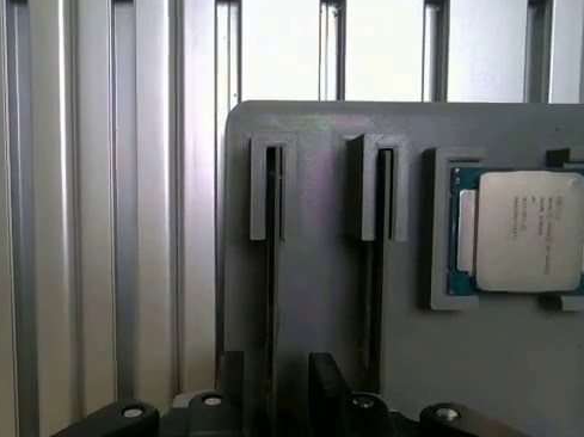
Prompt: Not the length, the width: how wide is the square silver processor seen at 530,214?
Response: 3.7 centimetres, roughly.

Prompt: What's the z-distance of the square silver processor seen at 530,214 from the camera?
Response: Roughly 16.1 centimetres.

